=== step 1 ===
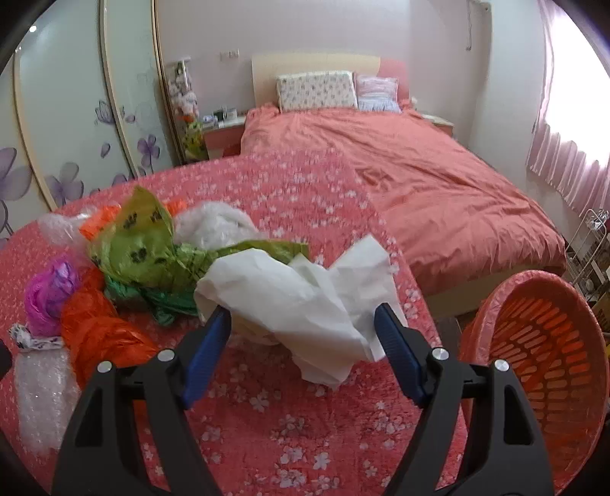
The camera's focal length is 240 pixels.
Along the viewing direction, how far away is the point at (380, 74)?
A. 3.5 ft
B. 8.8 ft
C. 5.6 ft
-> C
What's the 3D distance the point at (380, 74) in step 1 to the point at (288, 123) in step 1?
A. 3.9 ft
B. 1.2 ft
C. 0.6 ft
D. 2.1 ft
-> A
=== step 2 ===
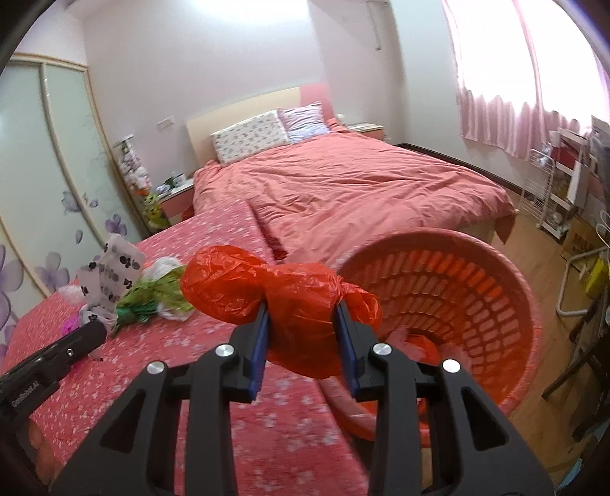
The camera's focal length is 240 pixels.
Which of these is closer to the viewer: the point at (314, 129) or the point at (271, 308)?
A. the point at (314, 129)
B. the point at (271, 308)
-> B
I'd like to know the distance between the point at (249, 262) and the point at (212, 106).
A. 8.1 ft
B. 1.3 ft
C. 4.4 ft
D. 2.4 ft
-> A
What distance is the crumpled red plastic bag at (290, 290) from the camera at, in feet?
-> 0.4 ft
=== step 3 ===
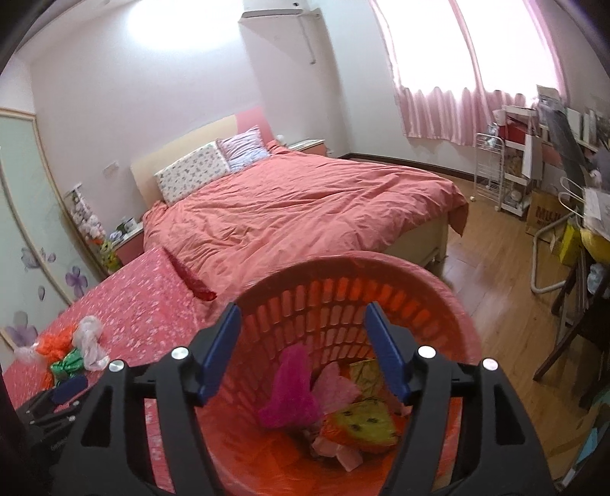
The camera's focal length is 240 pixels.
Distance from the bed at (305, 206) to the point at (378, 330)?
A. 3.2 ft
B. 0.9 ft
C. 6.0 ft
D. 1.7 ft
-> A
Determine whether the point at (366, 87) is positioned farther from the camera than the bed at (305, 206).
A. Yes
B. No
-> A
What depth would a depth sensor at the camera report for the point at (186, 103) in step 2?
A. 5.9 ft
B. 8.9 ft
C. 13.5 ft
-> A
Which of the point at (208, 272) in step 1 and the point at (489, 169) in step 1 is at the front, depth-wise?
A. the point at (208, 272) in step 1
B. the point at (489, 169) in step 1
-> A
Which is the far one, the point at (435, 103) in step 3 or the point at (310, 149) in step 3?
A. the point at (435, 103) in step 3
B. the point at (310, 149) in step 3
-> B
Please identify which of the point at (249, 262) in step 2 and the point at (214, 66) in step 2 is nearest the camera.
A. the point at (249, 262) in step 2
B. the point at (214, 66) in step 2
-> A
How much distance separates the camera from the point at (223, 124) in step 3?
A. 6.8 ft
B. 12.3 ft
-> A
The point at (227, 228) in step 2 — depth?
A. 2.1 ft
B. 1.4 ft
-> B
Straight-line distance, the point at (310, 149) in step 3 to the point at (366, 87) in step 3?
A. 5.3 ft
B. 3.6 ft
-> B
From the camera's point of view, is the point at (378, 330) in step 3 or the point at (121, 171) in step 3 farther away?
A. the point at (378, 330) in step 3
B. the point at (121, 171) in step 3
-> B
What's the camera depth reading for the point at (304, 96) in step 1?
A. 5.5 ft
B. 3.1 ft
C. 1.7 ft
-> A
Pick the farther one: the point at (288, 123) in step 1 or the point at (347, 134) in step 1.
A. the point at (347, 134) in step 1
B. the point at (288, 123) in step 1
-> B
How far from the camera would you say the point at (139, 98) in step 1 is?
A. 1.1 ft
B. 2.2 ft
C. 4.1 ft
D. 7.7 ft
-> C
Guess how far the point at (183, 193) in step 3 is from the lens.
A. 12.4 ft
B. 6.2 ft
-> B
